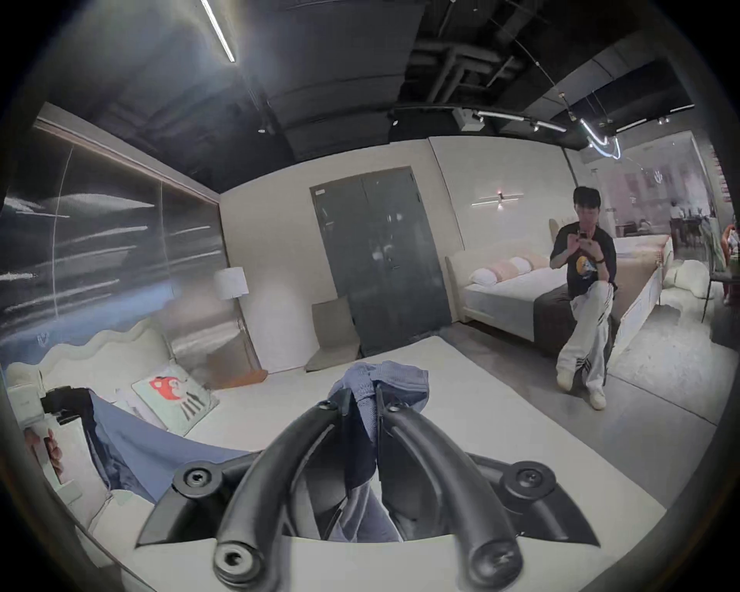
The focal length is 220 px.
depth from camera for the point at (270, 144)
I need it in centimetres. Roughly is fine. 252 centimetres
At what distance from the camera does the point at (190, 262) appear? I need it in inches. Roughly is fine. 71 inches
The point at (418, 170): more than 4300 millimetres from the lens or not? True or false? false
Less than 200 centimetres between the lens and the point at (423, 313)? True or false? false
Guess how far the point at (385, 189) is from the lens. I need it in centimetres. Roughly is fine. 274 centimetres
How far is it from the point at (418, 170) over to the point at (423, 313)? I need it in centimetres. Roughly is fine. 204 centimetres
